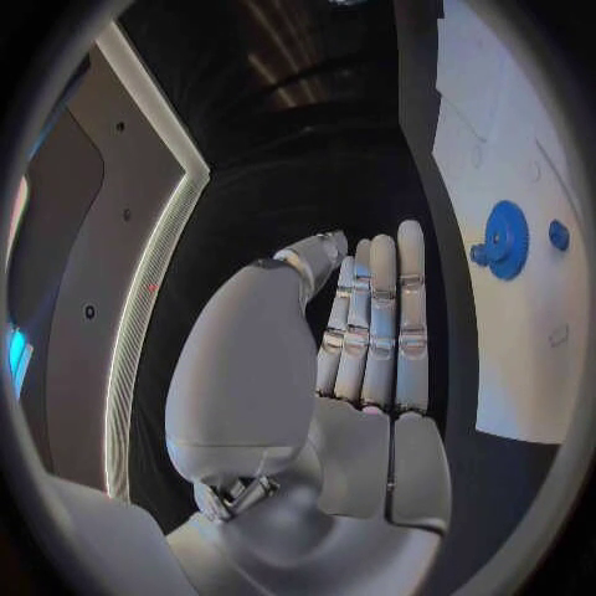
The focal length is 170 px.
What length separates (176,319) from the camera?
2.697ft

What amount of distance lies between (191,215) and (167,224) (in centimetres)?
20.8

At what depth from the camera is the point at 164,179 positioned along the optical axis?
93.0 cm

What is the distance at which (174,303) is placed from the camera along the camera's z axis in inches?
34.29

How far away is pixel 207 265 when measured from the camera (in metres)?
0.84

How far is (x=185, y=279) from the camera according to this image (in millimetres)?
888

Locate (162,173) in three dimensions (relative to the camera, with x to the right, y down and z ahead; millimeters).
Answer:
(-1063, -777, 898)

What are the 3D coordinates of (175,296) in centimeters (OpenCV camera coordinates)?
(-77.9, -1.6, 88.8)

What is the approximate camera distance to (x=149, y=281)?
0.92 meters

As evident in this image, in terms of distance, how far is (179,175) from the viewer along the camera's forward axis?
1.02 meters

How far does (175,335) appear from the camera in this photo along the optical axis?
2.607 ft

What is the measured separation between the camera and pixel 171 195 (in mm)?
1008

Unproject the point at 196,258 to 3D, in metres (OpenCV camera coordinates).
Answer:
(-0.629, -0.197, 0.904)
